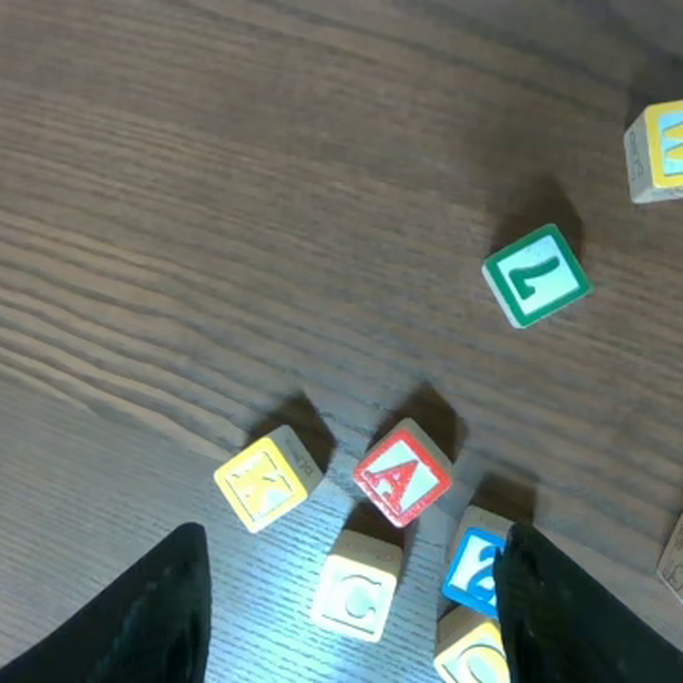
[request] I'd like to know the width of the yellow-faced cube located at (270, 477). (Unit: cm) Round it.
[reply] 4
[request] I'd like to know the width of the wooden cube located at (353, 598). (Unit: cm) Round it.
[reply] 3
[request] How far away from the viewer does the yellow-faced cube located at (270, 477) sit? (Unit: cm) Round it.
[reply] 25
